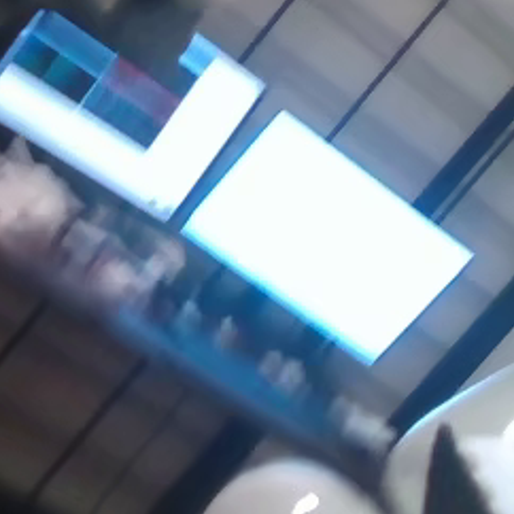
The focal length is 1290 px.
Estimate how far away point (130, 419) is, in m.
2.716
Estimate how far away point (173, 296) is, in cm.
230.1
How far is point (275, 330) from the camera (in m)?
2.464
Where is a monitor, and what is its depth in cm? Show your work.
Location: (294, 217)
Opposite edges: (281, 302), (374, 179)
Size in the image = √((374 − 281)² + (302 − 179)²) = 154 px
Real size ≈ 29.4 cm
Distance from the camera = focal length × real size ÷ size in the image = 1290 × 29.4 ÷ 154 = 246.3 cm
